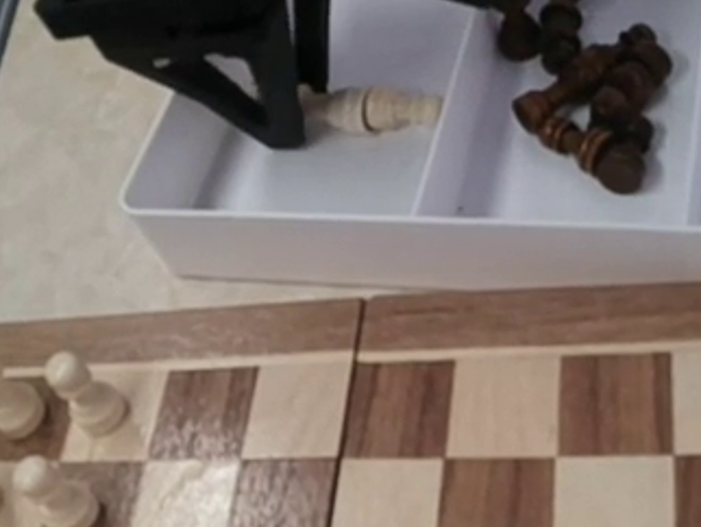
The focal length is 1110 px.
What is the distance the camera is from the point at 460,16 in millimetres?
430

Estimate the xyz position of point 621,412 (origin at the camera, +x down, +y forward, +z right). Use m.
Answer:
(0.038, 0.281, 0.070)

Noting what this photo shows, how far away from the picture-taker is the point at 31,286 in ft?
1.343

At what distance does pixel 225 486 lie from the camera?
0.988 ft

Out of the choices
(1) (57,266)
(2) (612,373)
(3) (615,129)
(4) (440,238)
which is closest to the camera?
(2) (612,373)

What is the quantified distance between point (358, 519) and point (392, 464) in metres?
0.018

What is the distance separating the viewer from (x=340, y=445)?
0.300 metres

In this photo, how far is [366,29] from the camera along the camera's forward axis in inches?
17.36

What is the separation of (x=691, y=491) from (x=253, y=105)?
0.686 ft

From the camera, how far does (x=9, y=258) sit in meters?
0.422

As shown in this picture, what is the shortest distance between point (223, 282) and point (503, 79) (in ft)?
0.412

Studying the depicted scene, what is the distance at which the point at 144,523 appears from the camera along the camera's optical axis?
301 millimetres

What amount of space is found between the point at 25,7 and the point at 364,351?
1.016 ft

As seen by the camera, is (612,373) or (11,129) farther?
(11,129)

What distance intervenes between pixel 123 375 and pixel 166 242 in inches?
2.14

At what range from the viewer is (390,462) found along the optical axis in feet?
0.956

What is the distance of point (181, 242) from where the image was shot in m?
0.369

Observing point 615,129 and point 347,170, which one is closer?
point 615,129

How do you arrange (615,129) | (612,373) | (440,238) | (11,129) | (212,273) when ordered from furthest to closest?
(11,129) > (212,273) > (615,129) > (440,238) > (612,373)

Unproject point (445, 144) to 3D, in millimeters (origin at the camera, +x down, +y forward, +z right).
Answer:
(-39, 366, 31)

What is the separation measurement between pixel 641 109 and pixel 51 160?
23.7 centimetres

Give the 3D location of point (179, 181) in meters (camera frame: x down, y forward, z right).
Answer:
(-0.029, 0.396, -0.061)

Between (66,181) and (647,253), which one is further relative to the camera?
(66,181)
